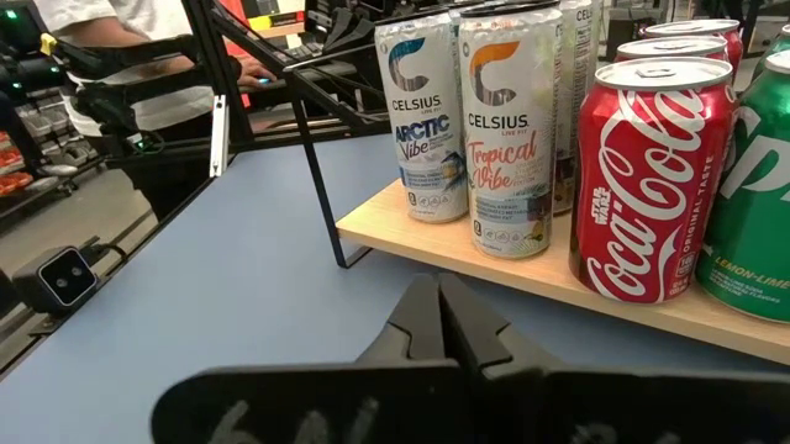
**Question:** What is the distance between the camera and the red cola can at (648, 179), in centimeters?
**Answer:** 18.4 cm

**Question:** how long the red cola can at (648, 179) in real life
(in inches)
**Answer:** 5.0 in

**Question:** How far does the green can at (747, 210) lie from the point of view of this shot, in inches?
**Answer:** 7.4 in

